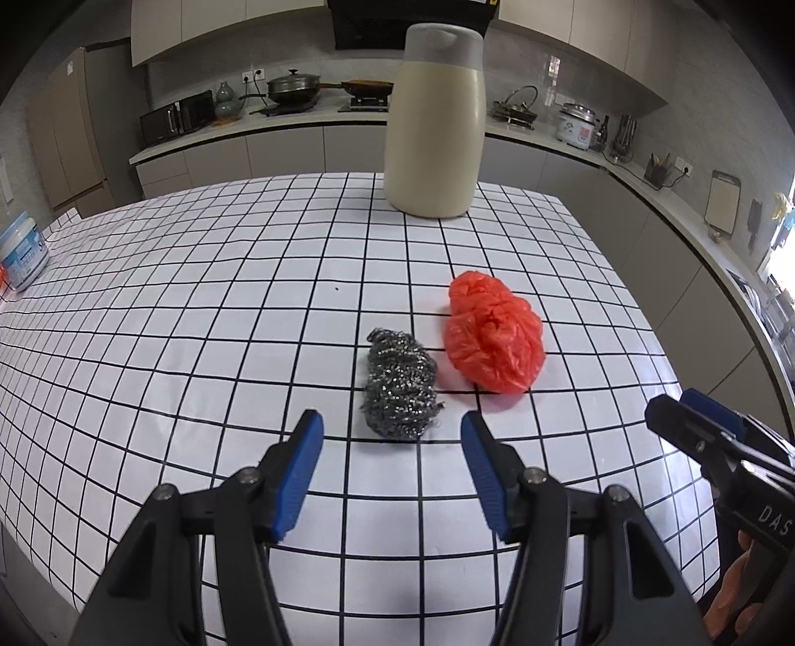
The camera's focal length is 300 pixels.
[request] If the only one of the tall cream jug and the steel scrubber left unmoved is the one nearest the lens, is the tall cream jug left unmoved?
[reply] no
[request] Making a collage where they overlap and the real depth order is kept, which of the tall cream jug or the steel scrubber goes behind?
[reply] the tall cream jug
